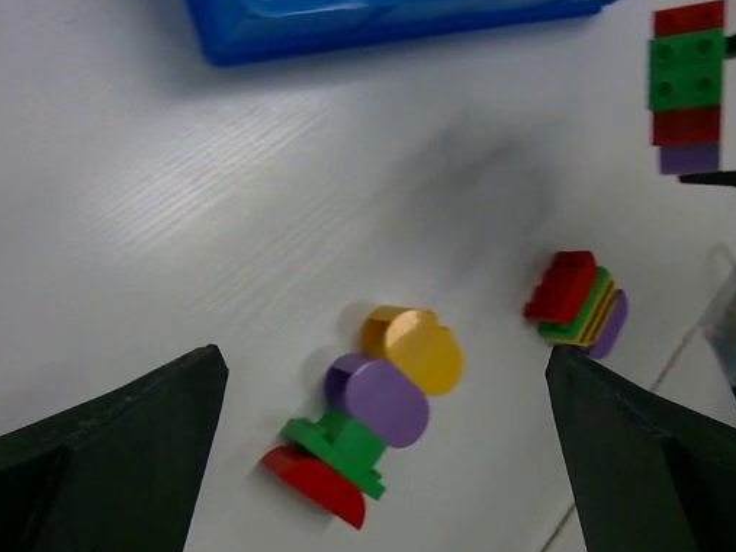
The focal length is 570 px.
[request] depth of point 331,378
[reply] Depth: 0.345 m.
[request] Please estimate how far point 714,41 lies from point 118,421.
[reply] Best guess: 0.276 m.
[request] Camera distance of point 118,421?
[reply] It's roughly 0.100 m from the lens.
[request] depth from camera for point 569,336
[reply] Around 0.409 m.
